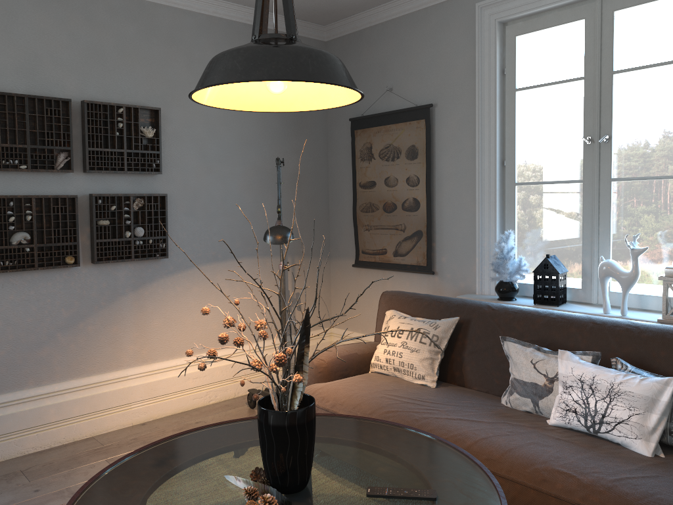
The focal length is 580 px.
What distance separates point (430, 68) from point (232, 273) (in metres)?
1.96

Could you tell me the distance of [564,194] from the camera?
3295 mm

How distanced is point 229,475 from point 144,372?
6.77 feet

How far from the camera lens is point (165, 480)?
6.09ft

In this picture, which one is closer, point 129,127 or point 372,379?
point 372,379

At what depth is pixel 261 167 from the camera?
427 cm

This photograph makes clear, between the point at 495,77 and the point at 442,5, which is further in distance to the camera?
the point at 442,5

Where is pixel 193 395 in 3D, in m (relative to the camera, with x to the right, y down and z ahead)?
(-0.96, 0.99, 3.93)

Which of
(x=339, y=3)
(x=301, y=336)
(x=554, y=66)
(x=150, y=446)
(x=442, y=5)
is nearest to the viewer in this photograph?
(x=301, y=336)

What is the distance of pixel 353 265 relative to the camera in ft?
14.7

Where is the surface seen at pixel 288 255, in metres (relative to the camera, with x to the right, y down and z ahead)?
(-0.37, 0.05, 4.47)

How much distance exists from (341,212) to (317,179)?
0.32 metres

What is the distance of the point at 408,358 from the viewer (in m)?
3.03

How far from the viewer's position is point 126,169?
140 inches

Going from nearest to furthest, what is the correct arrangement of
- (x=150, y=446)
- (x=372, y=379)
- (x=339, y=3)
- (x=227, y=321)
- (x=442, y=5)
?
(x=227, y=321) → (x=150, y=446) → (x=372, y=379) → (x=442, y=5) → (x=339, y=3)

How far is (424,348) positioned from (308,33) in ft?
8.89

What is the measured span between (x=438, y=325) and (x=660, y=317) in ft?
3.42

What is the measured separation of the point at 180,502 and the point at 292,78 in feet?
4.11

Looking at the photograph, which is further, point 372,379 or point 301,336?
point 372,379

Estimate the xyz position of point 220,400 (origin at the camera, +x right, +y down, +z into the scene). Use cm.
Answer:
(-81, 106, 408)

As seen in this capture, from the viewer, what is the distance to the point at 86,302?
3.48m

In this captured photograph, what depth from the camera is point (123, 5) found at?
355cm

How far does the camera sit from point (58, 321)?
3.37m
